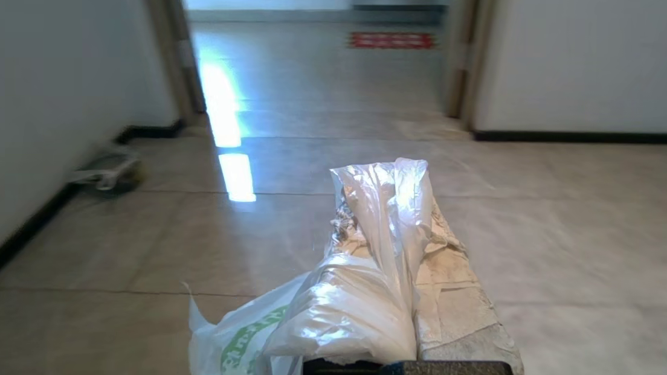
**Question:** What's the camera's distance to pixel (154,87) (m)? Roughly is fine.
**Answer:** 1.53 m, roughly.

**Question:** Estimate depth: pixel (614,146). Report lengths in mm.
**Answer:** Around 1466 mm.

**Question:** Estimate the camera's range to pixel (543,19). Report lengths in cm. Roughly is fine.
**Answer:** Roughly 127 cm.

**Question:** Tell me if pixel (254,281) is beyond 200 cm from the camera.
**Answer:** No.

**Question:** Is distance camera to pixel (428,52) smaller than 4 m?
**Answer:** Yes.

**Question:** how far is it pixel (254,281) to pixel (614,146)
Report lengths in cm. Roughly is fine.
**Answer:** 143 cm or so.

